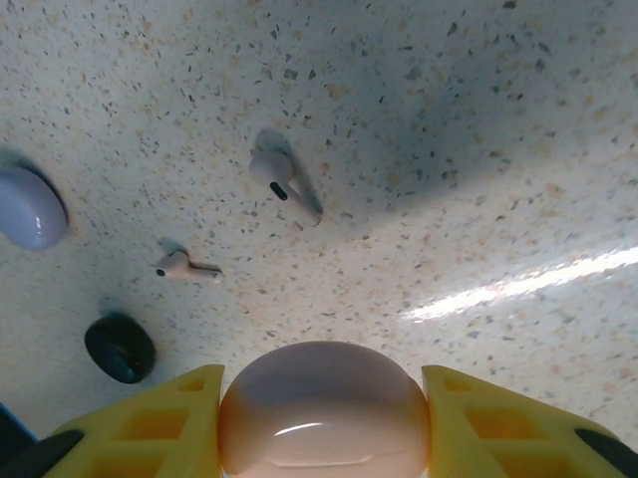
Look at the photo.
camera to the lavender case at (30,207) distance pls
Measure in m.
0.203 m.

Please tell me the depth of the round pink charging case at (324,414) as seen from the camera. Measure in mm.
75 mm.

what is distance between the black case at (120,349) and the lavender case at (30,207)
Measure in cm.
9.5 cm.

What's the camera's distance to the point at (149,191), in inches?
7.2 in.

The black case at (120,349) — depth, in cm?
23.8 cm.

